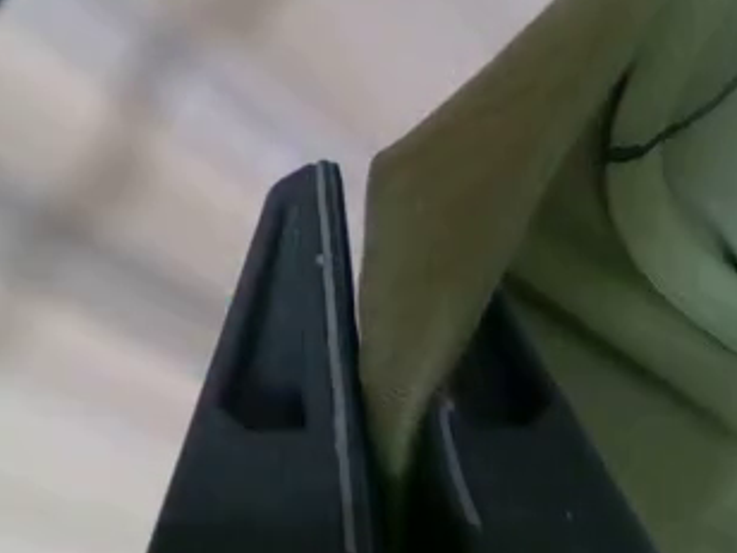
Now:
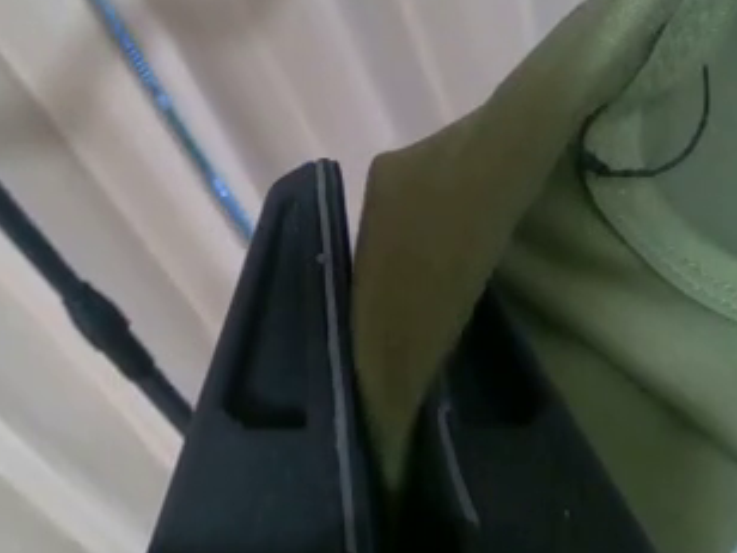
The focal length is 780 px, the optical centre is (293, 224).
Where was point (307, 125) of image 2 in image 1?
[344, 109]
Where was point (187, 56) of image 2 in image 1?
[207, 94]
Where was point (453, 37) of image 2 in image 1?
out of view
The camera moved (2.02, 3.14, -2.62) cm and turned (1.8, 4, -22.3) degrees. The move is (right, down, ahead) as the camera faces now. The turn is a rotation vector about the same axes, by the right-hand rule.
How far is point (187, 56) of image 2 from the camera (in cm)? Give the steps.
Match in image 1: (207, 94)
Lens distortion: small
Corrected for the turn = (207, 94) rotated by (-1.8, -4, 22.3) degrees = (205, 84)
Shift in y = 84 - 56 = 28 px
Pixels from centre = 84 - 224 = -140 px
Depth = (focal length · move down - pixels from centre · move ahead) / shift = (780 · 3.14 - (-140) · (-2.62)) / 28 = (2449.2 - 366.8) / 28 = 2082.4 / 28 = 74.4 cm
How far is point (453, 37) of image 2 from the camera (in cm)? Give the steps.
Match in image 1: out of view, so can't triangulate
Depth by eye ≈ 86.1 cm
